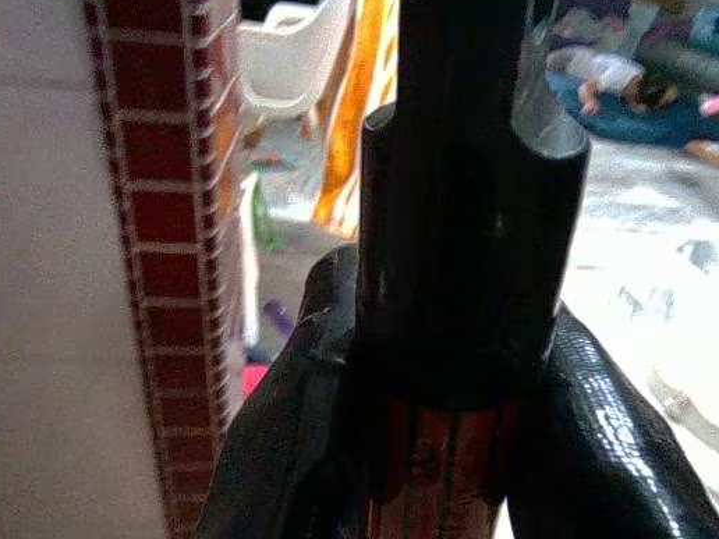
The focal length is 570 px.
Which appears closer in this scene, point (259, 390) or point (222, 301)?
point (259, 390)

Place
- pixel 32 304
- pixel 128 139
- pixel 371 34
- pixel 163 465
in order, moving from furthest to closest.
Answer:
pixel 371 34 → pixel 163 465 → pixel 32 304 → pixel 128 139

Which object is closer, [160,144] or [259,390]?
[259,390]

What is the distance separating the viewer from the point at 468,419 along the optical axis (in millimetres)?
65

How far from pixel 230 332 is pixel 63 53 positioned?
10.79 inches

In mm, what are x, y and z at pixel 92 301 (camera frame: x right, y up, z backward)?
(-223, -27, -484)

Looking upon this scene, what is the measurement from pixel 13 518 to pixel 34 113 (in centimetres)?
48.1

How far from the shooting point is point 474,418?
65 mm

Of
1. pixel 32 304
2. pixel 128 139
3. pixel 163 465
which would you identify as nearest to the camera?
pixel 128 139

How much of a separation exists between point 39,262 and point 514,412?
1.588 feet

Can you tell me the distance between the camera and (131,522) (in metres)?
0.65

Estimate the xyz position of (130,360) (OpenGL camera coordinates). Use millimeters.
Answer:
(-205, -81, -518)

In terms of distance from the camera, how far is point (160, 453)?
58.0 centimetres

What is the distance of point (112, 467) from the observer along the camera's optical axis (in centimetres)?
59.7

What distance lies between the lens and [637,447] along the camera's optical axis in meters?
0.06

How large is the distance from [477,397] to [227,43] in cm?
47.6

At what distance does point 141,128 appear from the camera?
1.311 ft

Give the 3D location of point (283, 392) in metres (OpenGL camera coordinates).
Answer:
(-0.008, -0.014, -0.063)

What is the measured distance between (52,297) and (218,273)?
13.9 centimetres

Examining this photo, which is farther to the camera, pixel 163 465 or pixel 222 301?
pixel 163 465

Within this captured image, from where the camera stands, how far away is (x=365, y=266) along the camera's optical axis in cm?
6.3

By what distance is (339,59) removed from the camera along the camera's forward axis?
1.09 m

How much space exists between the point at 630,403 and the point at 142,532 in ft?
2.36
